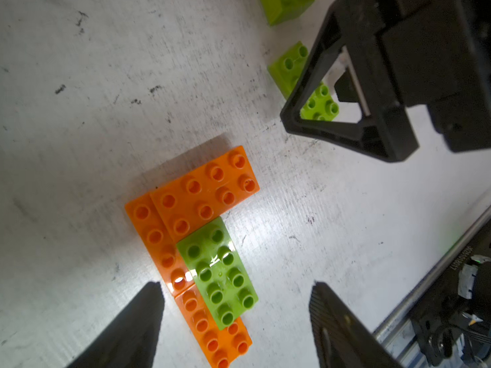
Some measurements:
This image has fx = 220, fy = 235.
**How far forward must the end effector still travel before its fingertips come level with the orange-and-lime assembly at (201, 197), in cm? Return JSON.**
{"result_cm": 5.1}

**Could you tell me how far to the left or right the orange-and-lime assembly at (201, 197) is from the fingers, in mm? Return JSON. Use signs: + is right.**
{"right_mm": -21}

